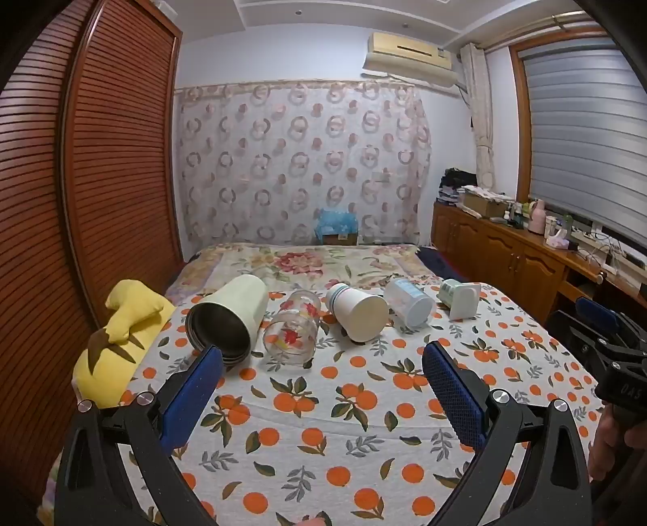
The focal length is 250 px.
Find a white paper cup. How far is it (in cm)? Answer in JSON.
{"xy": [362, 313], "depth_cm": 32.5}
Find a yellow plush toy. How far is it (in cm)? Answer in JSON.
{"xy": [133, 329], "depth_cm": 45.6}
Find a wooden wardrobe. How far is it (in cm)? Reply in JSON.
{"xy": [113, 227], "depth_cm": 66.2}
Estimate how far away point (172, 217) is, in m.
1.156
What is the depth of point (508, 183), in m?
1.599
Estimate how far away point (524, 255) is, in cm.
115.0
